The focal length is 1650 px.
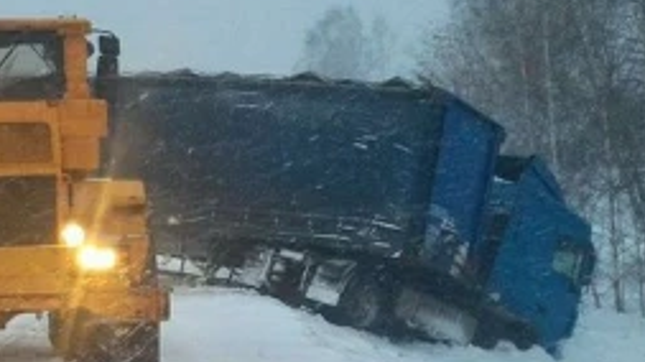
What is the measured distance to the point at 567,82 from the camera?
3449 centimetres

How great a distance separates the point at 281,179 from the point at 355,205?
1.23 meters

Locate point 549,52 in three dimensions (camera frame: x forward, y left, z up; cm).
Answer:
(3463, -463, 263)

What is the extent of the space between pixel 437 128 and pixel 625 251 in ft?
51.3

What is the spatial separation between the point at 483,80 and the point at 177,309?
2568 centimetres

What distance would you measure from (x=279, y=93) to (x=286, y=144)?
725 millimetres

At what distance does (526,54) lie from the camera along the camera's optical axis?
36.4 m

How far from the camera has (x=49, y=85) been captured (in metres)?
13.0

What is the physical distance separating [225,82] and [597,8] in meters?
13.1

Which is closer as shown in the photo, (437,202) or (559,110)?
(437,202)

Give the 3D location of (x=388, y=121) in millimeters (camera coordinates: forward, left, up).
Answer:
(22627, -890, 809)

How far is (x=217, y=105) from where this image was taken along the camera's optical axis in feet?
77.8

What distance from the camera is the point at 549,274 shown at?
24.0 m

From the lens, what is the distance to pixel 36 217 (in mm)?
11992

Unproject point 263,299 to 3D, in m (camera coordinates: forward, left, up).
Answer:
(21.55, 0.76, -1.55)

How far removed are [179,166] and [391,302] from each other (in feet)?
12.0

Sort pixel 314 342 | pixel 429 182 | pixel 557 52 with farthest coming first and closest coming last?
pixel 557 52 > pixel 429 182 > pixel 314 342

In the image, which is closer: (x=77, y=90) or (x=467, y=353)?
(x=77, y=90)

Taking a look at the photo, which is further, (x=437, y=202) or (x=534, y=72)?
(x=534, y=72)

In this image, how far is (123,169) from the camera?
945 inches

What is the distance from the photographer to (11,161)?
476 inches

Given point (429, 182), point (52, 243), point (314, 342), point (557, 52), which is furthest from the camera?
point (557, 52)

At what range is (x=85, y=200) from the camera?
40.1 feet
